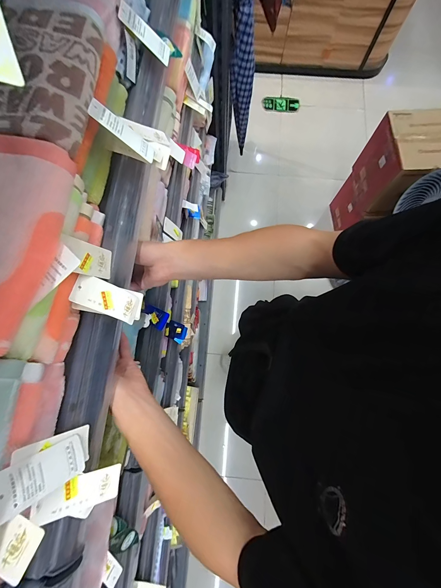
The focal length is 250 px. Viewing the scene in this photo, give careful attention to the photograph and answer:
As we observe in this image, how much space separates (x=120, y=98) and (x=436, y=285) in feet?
1.53

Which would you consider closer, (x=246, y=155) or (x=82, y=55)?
(x=82, y=55)

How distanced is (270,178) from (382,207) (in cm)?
76.4

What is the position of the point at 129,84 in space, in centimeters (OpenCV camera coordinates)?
(-13.2, -30.3, 36.7)

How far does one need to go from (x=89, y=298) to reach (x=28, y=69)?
228 mm

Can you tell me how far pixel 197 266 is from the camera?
391 mm

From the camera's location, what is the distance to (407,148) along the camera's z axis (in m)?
0.98

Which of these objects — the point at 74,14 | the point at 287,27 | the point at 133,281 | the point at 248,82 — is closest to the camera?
the point at 74,14

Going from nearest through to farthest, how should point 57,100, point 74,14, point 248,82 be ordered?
point 57,100
point 74,14
point 248,82

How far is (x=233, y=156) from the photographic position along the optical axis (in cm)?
161.0

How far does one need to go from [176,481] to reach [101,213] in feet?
1.13

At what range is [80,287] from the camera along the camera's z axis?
0.897 ft

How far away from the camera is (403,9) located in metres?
1.50

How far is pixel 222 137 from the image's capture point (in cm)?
119.6

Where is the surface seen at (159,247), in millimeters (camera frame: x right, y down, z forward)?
(-94, -71, 389)

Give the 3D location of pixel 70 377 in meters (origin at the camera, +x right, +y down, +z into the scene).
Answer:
(-0.165, 0.092, 0.281)

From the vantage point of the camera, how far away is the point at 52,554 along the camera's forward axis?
253 mm

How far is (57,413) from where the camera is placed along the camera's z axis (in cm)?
26.8

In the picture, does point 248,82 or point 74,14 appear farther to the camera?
point 248,82

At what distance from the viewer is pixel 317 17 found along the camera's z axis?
148.6cm

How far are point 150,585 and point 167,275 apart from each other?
2.544 ft

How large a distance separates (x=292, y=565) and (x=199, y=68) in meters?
1.06

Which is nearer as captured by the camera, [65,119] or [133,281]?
[65,119]
